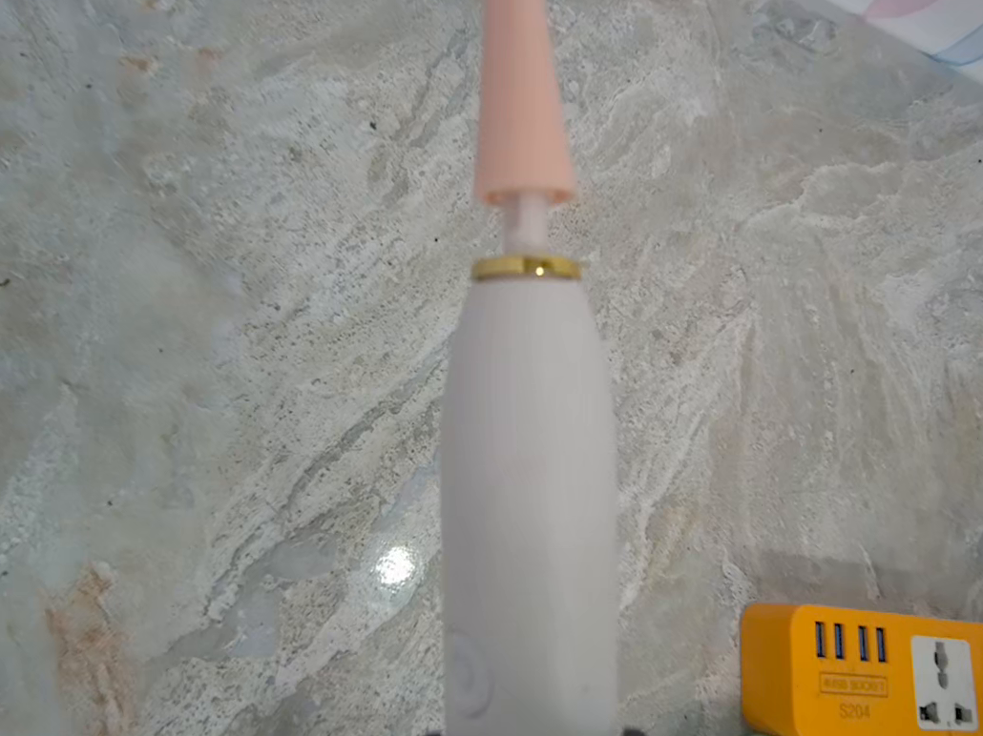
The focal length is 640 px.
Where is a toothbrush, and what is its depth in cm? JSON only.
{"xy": [531, 427], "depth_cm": 7.7}
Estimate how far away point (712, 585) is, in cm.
27.7
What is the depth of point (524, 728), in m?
0.076
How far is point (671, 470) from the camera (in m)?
0.284
